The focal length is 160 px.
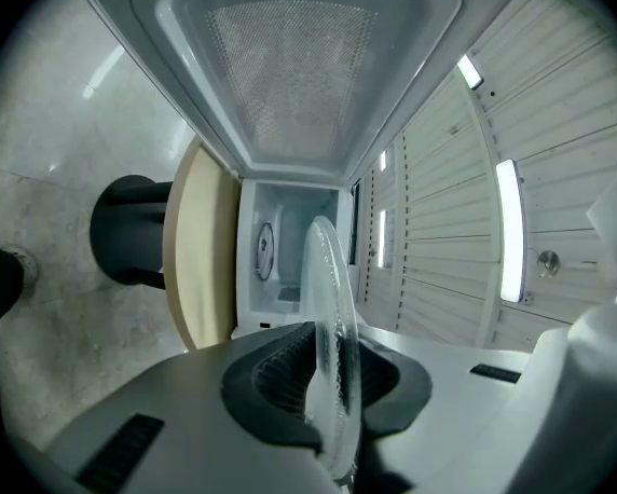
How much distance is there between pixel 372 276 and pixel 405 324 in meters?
2.012

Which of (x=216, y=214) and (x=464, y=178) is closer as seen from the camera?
(x=216, y=214)

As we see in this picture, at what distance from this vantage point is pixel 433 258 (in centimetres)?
231.7

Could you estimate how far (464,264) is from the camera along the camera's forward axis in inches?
65.72

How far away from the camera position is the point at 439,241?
2192mm

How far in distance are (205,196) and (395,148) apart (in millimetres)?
4544

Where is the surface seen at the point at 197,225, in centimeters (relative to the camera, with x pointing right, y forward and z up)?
(-18.3, 24.3, 3.4)

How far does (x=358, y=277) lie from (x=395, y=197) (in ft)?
9.946

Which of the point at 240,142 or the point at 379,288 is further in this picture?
the point at 379,288

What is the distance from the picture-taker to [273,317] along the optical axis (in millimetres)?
365

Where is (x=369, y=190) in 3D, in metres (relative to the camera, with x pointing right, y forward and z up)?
(2.128, 5.312, 2.005)

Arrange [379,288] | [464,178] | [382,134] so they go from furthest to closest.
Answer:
[379,288], [464,178], [382,134]

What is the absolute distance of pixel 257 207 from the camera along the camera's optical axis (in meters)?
0.381

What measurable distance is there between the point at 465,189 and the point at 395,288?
2.440 m

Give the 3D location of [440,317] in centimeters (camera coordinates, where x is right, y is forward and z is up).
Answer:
(203.8, 197.0, -112.0)

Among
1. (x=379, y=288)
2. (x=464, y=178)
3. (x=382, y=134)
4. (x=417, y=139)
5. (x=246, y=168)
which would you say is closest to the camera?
(x=382, y=134)

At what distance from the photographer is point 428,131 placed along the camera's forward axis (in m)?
2.275

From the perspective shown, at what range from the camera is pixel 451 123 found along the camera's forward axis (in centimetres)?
169.4

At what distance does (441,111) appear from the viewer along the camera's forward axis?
1834mm

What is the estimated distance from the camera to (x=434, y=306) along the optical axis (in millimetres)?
2151

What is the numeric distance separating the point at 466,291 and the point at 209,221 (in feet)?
8.889

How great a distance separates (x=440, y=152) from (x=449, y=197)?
87.9 cm

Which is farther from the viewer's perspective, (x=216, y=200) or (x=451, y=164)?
(x=451, y=164)
